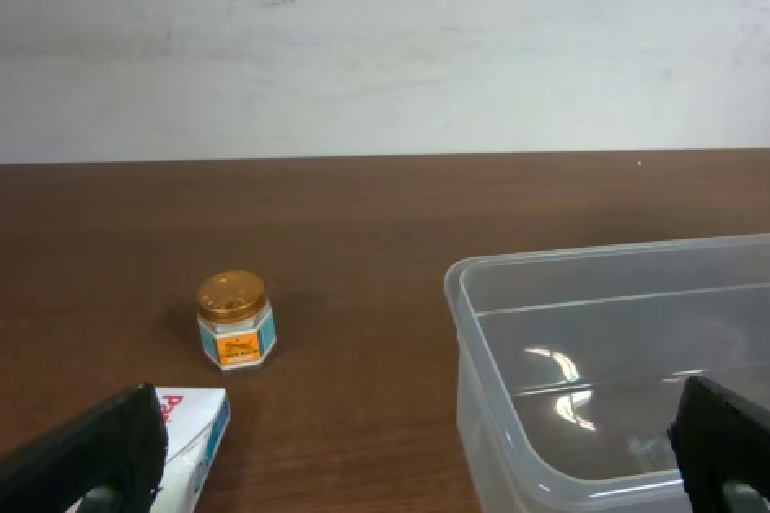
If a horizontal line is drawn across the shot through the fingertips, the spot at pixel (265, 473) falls below it.
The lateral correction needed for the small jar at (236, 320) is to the left.
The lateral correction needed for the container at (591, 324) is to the right.
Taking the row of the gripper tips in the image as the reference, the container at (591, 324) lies above it.
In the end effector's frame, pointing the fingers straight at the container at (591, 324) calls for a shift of 0.093 metres to the right and 0.110 metres down.
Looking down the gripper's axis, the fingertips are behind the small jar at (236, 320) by 0.178 metres.
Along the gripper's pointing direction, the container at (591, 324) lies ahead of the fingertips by 0.170 metres.
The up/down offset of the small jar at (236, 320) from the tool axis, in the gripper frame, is 0.113 metres down.
